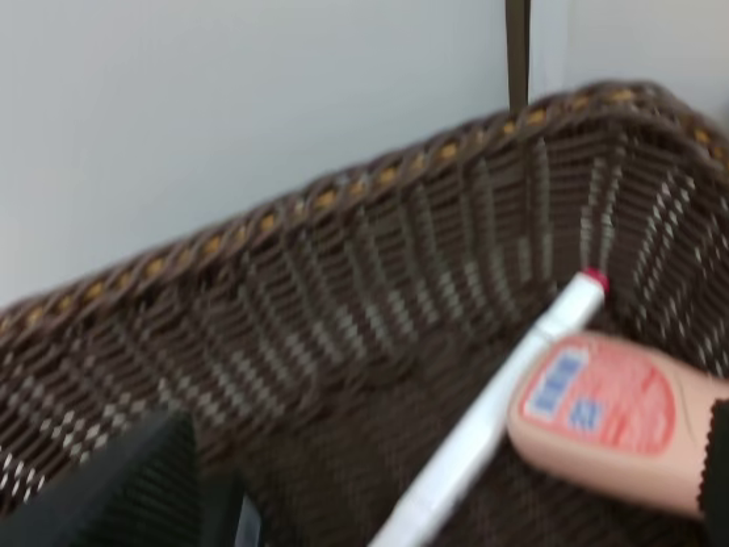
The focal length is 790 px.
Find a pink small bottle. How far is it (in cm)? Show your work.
Position in the image: (618, 416)
Endpoints: (635, 502), (674, 359)
Size in the image = sqrt((674 - 635)**2 + (502 - 359)**2) = 148 px
Actual size ~ 4.9 cm
Depth = focal length * actual size / size in the image = 790 * 4.9 / 148 = 26.2 cm
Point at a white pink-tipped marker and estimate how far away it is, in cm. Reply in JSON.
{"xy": [499, 416], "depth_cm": 29.2}
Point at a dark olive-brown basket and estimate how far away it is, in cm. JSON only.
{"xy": [393, 245], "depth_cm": 29.5}
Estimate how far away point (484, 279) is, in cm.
32.1
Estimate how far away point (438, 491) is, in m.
0.28
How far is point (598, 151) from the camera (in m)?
0.30
